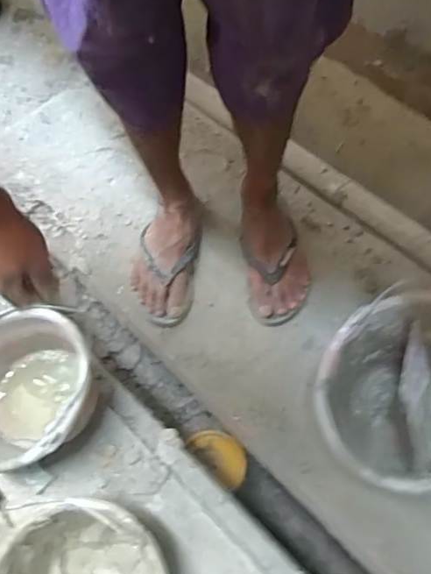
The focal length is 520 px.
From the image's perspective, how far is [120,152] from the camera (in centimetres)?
98.7

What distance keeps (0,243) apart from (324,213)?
1.949ft

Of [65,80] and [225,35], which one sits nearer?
[225,35]

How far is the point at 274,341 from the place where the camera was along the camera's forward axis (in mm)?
829

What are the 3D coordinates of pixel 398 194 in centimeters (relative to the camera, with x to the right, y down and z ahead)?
(40.7, -20.6, 115.5)

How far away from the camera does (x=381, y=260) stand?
868 mm

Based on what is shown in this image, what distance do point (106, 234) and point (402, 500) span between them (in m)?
0.630

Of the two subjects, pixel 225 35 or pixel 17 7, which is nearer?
pixel 225 35

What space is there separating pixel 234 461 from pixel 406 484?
69.42 inches

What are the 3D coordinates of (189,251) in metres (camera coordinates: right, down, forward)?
(-0.042, -0.057, 0.860)

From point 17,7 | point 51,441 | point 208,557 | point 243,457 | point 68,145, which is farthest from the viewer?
point 243,457

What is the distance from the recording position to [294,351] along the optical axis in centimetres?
81.3

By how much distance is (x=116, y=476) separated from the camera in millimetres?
855

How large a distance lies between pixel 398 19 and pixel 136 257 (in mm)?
639

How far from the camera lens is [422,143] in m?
1.120

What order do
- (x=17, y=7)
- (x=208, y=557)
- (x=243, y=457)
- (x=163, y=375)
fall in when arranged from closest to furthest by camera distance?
(x=208, y=557) < (x=17, y=7) < (x=243, y=457) < (x=163, y=375)

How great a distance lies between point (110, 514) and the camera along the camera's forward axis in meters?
0.688

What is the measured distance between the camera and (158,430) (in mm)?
908

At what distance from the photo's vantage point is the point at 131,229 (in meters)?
0.925

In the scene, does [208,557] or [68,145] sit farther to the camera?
[68,145]

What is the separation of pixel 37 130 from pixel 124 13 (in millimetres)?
560

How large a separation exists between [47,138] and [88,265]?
300mm

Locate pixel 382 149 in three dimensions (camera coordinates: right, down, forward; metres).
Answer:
(0.378, -0.310, 1.175)
